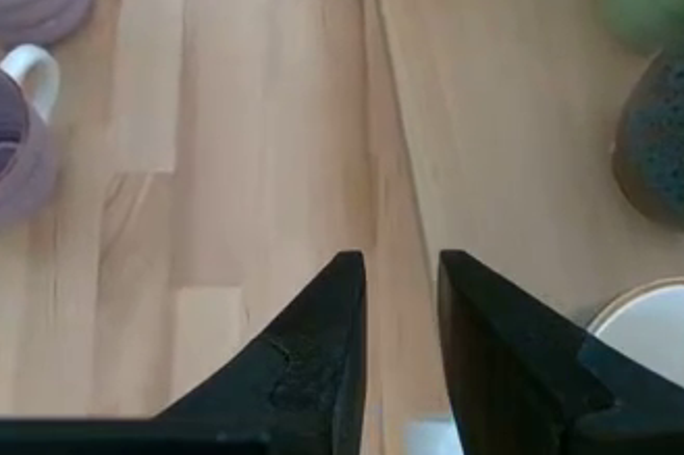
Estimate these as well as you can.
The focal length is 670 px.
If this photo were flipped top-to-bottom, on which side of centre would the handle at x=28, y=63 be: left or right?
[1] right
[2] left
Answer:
2
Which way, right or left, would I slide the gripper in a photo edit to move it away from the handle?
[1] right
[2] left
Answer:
1
